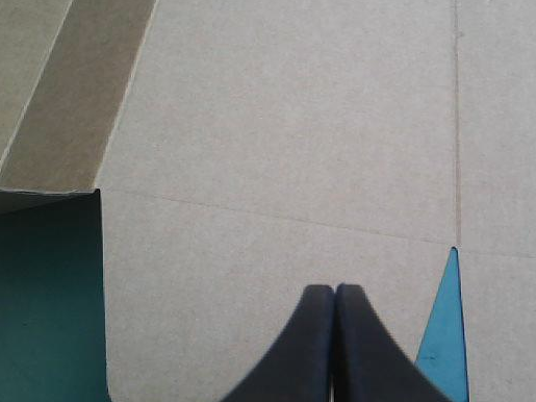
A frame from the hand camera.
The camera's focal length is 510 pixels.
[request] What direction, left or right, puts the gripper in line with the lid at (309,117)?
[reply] I'd say left.
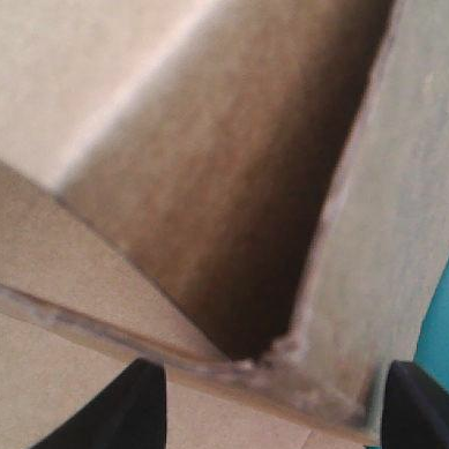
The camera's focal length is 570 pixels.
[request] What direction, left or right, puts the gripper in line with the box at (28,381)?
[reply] I'd say left.
